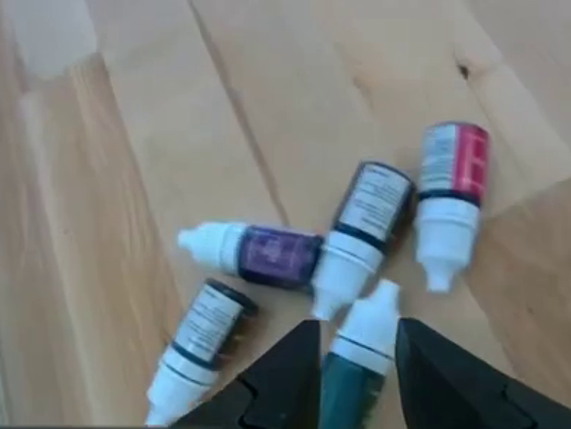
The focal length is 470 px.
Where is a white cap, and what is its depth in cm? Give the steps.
Pixel: (210, 241)
Opposite edges: (205, 265), (214, 222)
Apparent size = √((214 - 205)² + (265 - 222)²) = 44 px
True size ≈ 1.4 cm
Depth = focal length · true size / apparent size = 470 · 1.4 / 44 = 15.0 cm
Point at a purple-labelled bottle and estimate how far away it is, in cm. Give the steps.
Pixel: (263, 254)
Opposite edges: (242, 277), (253, 224)
Apparent size = √((253 - 242)² + (277 - 224)²) = 54 px
True size ≈ 1.6 cm
Depth = focal length · true size / apparent size = 470 · 1.6 / 54 = 13.9 cm
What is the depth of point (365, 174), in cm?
13.8
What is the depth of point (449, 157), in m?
0.131
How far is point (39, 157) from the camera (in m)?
0.197
